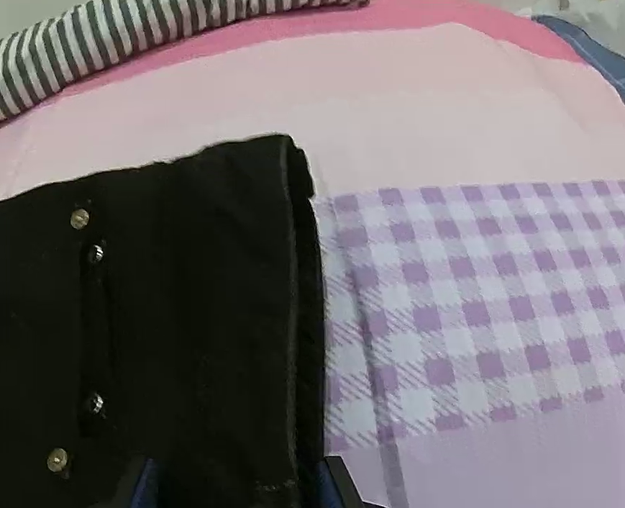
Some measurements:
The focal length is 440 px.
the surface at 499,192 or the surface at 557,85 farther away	The surface at 557,85.
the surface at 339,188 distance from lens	25.9 cm.
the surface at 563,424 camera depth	16.1 cm.
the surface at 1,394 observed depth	14.9 cm.
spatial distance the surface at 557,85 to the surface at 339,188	29.6 cm.
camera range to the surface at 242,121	31.7 cm.
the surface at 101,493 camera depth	12.3 cm.
